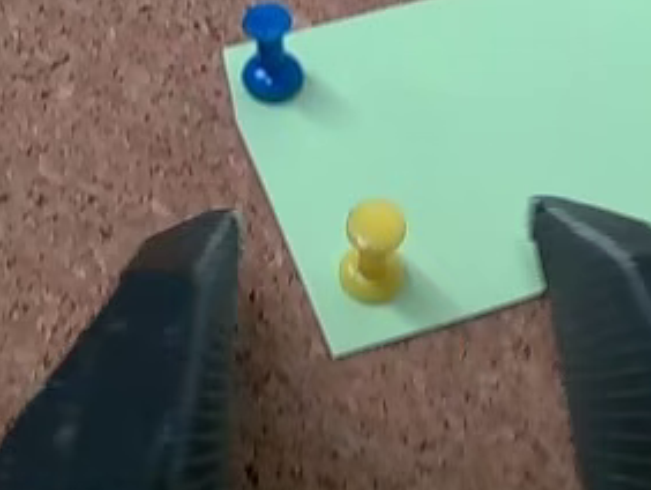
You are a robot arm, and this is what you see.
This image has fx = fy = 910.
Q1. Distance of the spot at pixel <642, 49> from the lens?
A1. Roughly 14.0 cm from the viewpoint.

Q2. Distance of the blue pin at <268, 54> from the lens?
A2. Roughly 12.2 cm from the viewpoint.

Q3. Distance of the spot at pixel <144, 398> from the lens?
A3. Roughly 6.7 cm from the viewpoint.

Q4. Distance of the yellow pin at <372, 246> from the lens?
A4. Roughly 10.4 cm from the viewpoint.

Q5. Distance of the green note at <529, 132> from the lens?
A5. Roughly 12.9 cm from the viewpoint.

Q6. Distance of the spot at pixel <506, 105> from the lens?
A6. Roughly 13.2 cm from the viewpoint.

